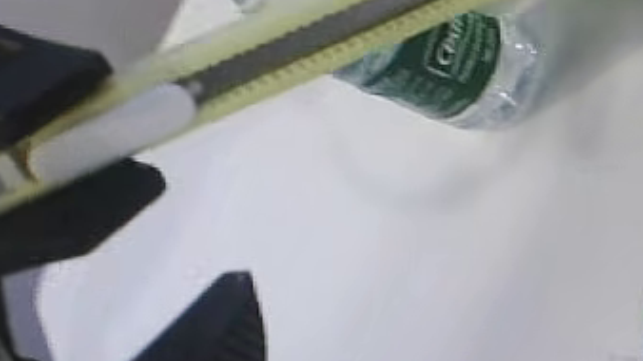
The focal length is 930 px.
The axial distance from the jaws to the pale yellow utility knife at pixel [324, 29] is 6.5 cm.
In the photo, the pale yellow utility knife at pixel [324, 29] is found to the left of the gripper.
